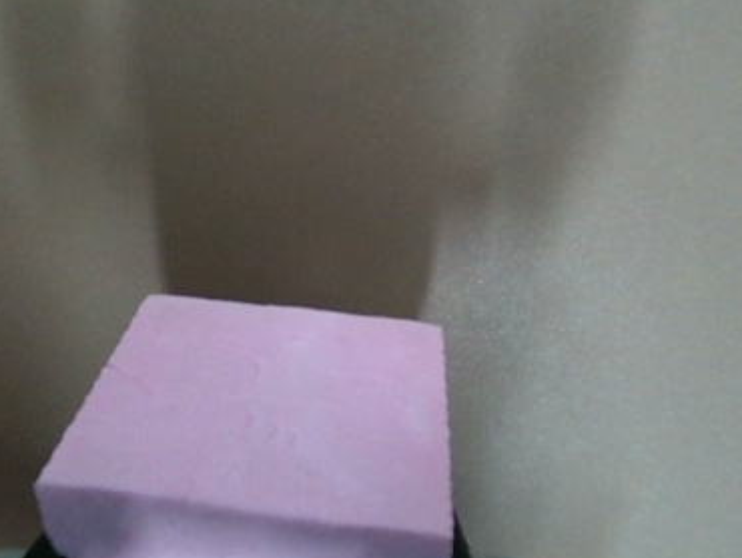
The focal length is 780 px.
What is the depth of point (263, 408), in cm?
13.6
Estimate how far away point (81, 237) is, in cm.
20.9
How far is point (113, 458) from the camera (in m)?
0.122
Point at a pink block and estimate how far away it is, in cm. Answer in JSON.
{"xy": [243, 490], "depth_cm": 11.8}
